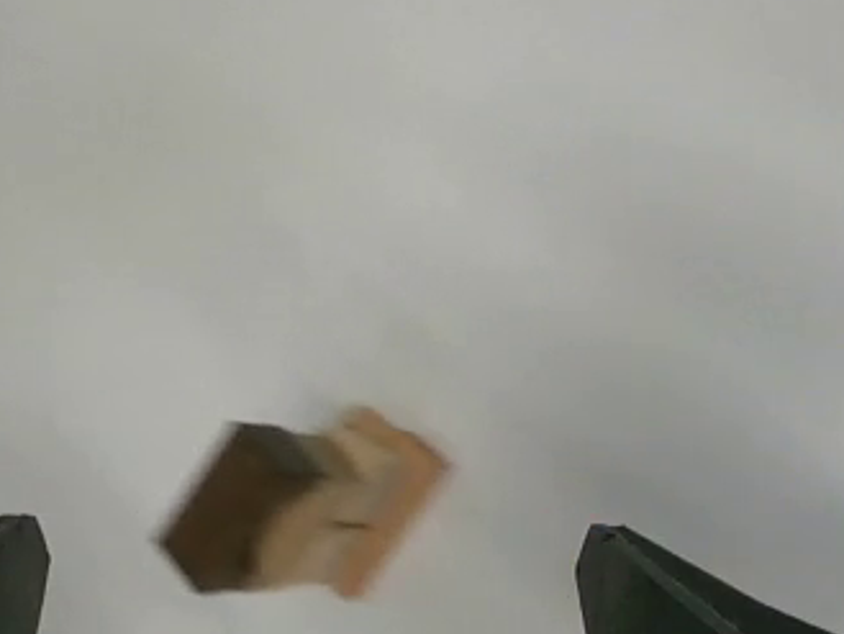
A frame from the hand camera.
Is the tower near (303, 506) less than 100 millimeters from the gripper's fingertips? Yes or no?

no

